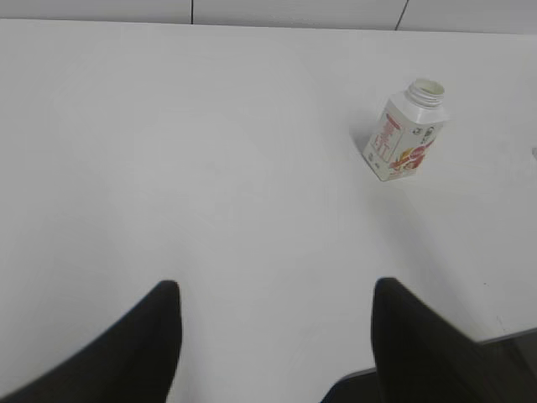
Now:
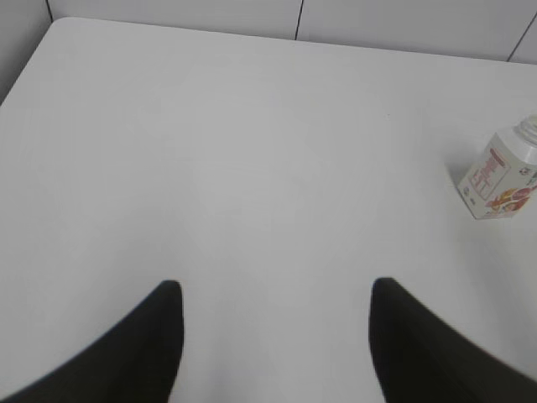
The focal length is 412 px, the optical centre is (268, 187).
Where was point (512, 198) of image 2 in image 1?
[410, 157]
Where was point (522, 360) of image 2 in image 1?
[435, 303]
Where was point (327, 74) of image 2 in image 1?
[228, 56]
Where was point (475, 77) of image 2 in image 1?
[367, 48]
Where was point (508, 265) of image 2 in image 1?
[414, 219]
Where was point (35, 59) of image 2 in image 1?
out of view
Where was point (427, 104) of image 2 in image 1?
[327, 78]
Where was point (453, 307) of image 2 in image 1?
[371, 266]
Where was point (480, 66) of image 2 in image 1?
[371, 37]
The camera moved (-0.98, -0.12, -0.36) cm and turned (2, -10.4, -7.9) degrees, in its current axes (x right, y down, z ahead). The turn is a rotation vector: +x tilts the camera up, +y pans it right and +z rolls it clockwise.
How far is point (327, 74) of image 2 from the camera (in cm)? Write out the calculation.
Same point in image 1: (228, 56)
Lens distortion: small
Without the rotation = (228, 56) rotated by (-2, 10.4, 7.9) degrees = (320, 72)
Shift in x = 320 - 327 = -7 px, too small to triangulate
Estimated depth: about 58.1 cm
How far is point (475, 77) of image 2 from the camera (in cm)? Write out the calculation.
Same point in image 1: (367, 48)
Lens distortion: small
Without the rotation = (367, 48) rotated by (-2, 10.4, 7.9) degrees = (468, 76)
Shift in x = 468 - 475 = -7 px, too small to triangulate
Estimated depth: about 60.2 cm
